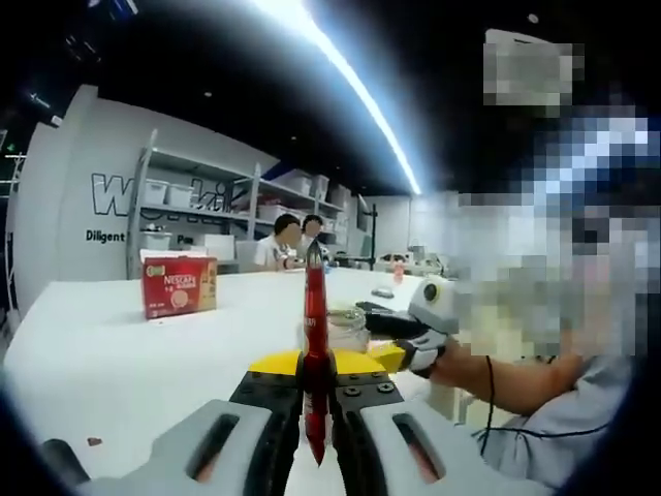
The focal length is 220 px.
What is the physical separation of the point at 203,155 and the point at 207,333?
2.946 meters

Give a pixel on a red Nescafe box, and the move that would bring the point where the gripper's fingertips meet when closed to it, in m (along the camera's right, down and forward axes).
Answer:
(178,286), offset (-0.402, 0.050, 0.382)

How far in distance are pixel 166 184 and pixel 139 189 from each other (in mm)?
346

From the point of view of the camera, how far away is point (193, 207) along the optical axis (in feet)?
8.271

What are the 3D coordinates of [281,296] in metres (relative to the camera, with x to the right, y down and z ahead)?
(-0.178, 0.194, 0.908)

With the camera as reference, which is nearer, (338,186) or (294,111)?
(294,111)

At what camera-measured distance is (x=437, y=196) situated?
15.041ft

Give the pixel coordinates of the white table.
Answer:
(114, 362)

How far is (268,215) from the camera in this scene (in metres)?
3.235

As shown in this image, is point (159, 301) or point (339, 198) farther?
point (339, 198)

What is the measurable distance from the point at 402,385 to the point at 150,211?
283.4cm

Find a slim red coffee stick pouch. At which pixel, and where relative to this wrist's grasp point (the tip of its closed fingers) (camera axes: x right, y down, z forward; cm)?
[313,341], offset (-0.2, -0.7, -2.7)

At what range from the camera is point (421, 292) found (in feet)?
0.856

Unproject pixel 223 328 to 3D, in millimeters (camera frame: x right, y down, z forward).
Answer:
(-256, 200, 497)

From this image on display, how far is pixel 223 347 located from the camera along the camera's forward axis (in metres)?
0.395

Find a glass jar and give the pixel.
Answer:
(343, 324)

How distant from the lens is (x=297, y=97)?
214.3 cm

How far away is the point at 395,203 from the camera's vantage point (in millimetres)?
5215

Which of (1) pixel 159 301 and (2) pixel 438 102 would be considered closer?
(1) pixel 159 301

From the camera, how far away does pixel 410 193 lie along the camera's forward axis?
5031 millimetres

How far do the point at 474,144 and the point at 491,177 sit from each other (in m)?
1.370
